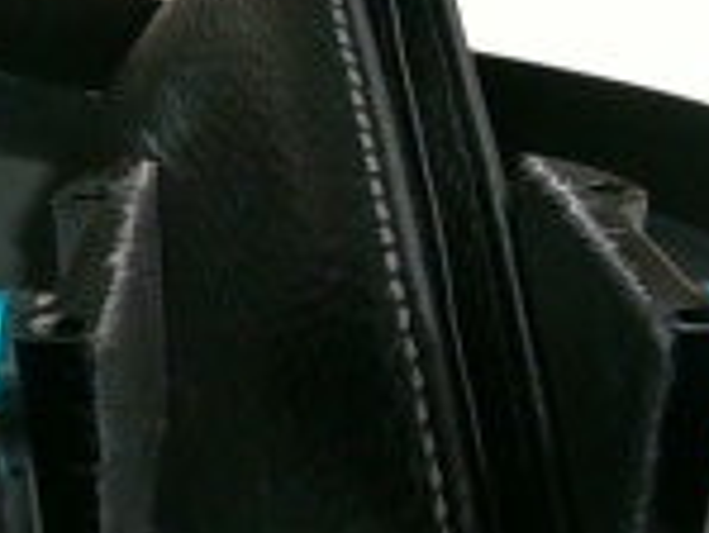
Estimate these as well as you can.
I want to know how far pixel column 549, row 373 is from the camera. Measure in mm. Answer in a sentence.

Measured from the camera, pixel column 549, row 373 is 108 millimetres away.

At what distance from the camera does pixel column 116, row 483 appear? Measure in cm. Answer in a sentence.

The depth of pixel column 116, row 483 is 8.6 centimetres.

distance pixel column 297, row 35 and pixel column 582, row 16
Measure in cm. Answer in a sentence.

Pixel column 582, row 16 lies at a distance from pixel column 297, row 35 of about 14.9 centimetres.

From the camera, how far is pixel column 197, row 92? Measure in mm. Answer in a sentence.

In camera coordinates, pixel column 197, row 92 has a depth of 144 millimetres.

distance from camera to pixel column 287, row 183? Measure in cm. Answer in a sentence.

The z-distance from the camera to pixel column 287, row 183 is 12.2 centimetres.

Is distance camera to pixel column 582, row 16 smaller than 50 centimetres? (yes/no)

Yes

